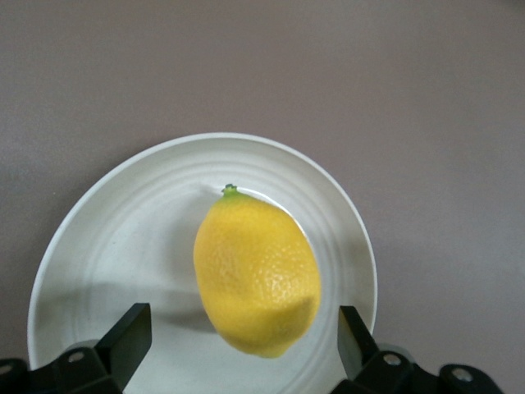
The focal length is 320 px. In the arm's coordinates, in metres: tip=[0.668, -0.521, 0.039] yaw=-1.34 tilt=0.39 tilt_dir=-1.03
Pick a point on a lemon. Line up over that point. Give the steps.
Lemon: pixel (254, 260)
Where the gripper would land: (245, 320)
Gap right in the picture ≈ -0.003 m
Gap up in the picture ≈ 0.036 m
Picture right, in the arm's axes = (cos(yaw), sin(yaw)) = (cos(-1.34), sin(-1.34)) = (0.229, -0.973)
Picture up, in the arm's axes = (-sin(yaw), cos(yaw)) = (0.973, 0.229)
Move = gap right × picture right + gap up × picture up = -0.003 × (0.229, -0.973) + 0.036 × (0.973, 0.229) = (0.034, 0.011) m
Goal = tip + move = (0.668, -0.521) + (0.034, 0.011) = (0.702, -0.510) m
Distance to move = √(0.034² + 0.011²) = 0.036 m
Already lined up (within 0.02 m)? 0.036 ≥ 0.02, so no
